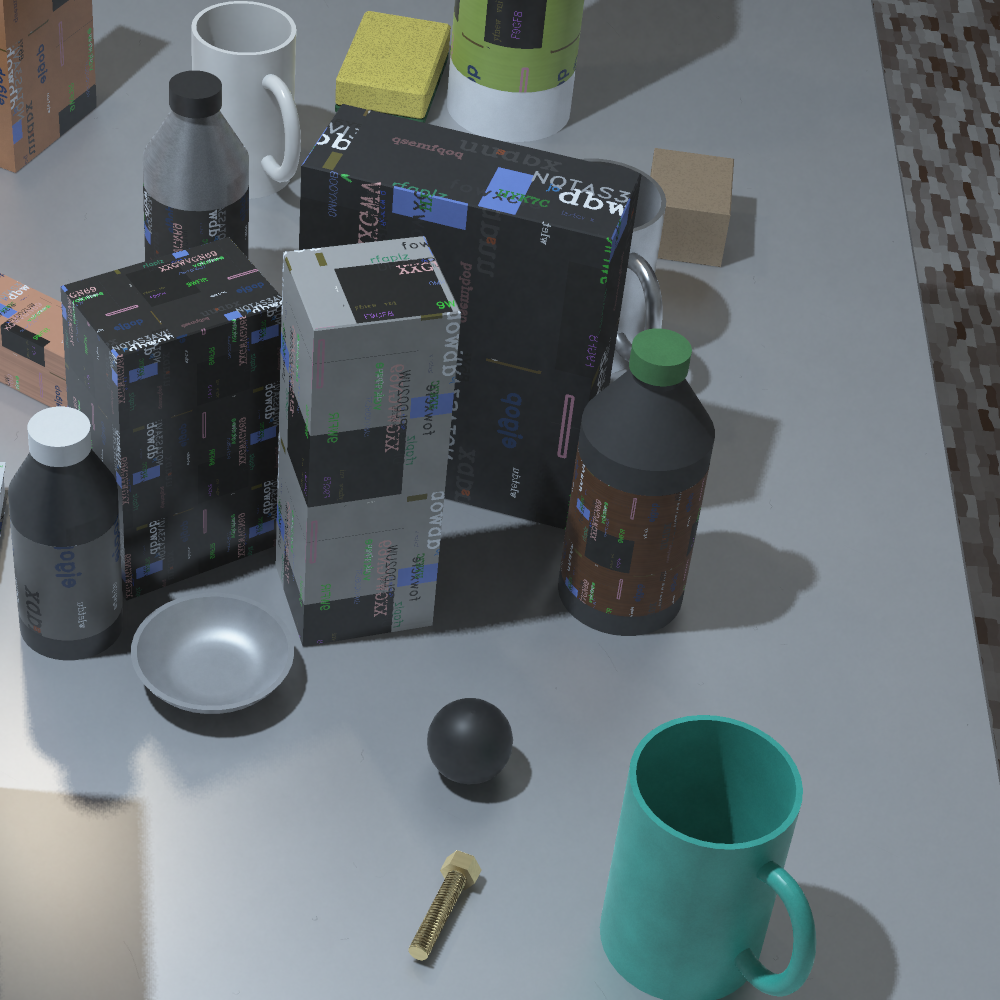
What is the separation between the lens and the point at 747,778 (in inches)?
40.01

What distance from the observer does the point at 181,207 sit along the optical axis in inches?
50.40

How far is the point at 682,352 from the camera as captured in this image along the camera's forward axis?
110.2 centimetres

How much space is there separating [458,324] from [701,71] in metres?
0.649

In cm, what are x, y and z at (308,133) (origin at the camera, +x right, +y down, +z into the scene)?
(-13.2, -25.3, 152.6)

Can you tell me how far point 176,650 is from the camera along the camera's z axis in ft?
3.776

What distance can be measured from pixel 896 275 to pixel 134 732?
2.047 feet

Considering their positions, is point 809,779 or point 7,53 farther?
point 7,53

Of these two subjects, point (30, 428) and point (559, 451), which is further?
point (559, 451)

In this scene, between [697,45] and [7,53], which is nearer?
[7,53]

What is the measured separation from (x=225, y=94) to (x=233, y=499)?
34.8cm

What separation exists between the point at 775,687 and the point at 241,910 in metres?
0.314

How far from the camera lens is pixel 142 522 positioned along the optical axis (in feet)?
3.771

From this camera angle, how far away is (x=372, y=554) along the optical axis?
1135 mm

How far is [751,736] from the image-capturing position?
3.279 ft

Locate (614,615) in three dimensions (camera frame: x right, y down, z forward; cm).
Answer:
(6.1, 6.2, 118.3)

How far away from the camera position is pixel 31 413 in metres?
1.286
